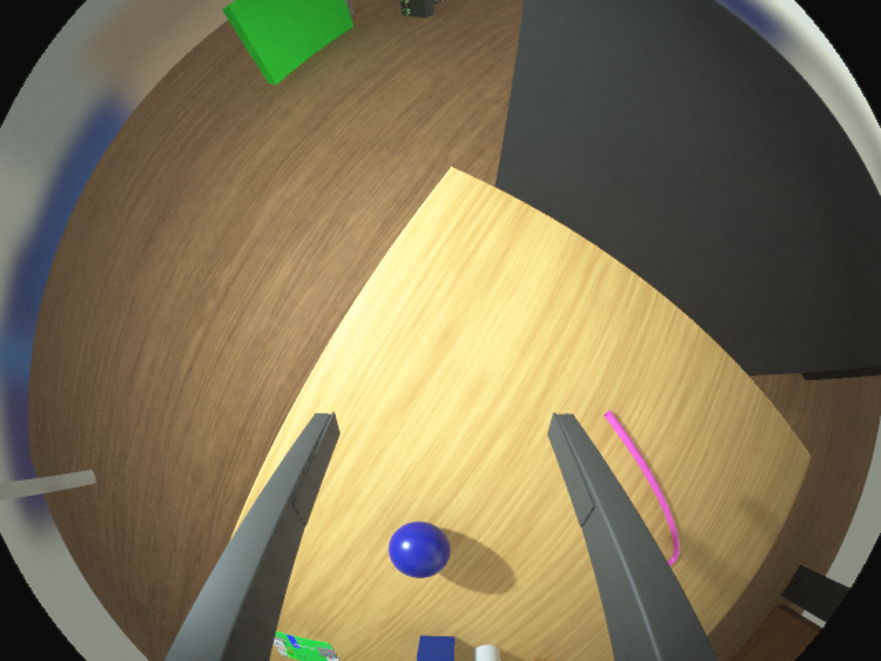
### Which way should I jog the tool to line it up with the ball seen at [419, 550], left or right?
left

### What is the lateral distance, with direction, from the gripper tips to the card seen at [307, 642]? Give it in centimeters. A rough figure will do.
left by 14

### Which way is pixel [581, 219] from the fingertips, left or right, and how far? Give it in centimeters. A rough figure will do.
right by 21

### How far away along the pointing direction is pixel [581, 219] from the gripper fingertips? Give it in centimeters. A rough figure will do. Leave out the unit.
37

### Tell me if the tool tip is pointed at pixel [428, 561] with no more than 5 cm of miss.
No.

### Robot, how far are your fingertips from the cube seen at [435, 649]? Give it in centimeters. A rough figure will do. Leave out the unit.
25

